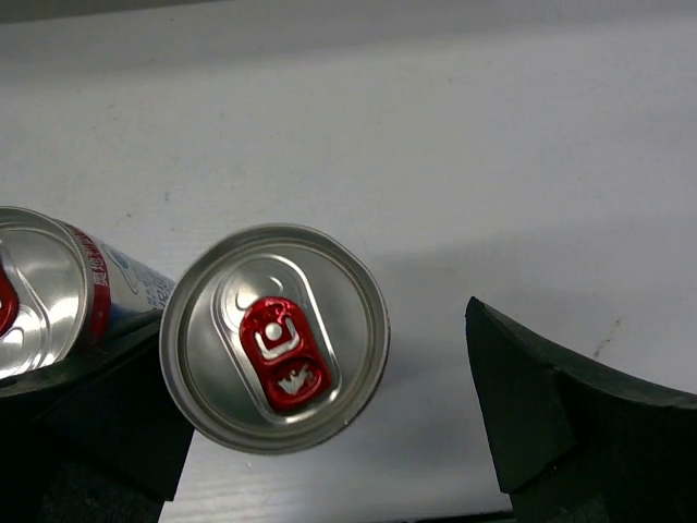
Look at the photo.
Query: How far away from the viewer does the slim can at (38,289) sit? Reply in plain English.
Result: Seen from the camera, the slim can at (38,289) lies at a depth of 99 mm.
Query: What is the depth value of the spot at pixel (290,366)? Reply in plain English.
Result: The depth at the spot at pixel (290,366) is 91 mm.
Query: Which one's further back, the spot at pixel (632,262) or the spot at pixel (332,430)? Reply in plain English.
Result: Between the spot at pixel (632,262) and the spot at pixel (332,430), the more distant from the lens is the spot at pixel (632,262).
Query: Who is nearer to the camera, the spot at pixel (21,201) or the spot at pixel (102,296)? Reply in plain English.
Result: Between the spot at pixel (102,296) and the spot at pixel (21,201), the nearer to the camera turns out to be the spot at pixel (102,296).
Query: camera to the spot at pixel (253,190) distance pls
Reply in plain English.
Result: The spot at pixel (253,190) lies at roughly 254 mm from the camera.
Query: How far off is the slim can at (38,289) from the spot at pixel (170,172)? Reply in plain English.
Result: The distance from the spot at pixel (170,172) to the slim can at (38,289) is 173 mm.
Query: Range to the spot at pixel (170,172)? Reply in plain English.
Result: The spot at pixel (170,172) lies at roughly 258 mm from the camera.
